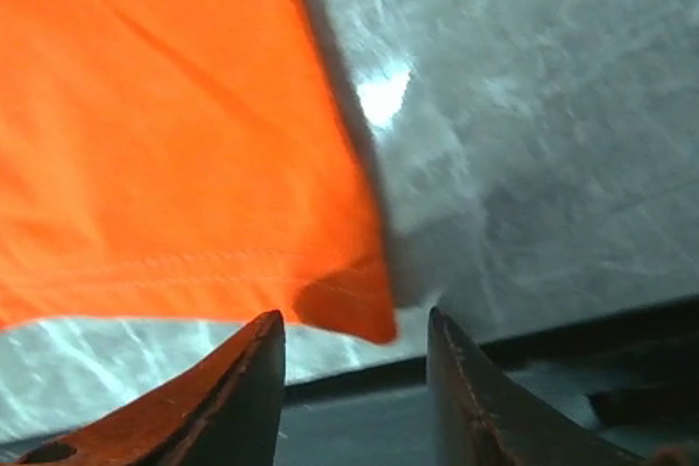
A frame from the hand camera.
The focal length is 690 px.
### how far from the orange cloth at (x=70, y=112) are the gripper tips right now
8.0 cm

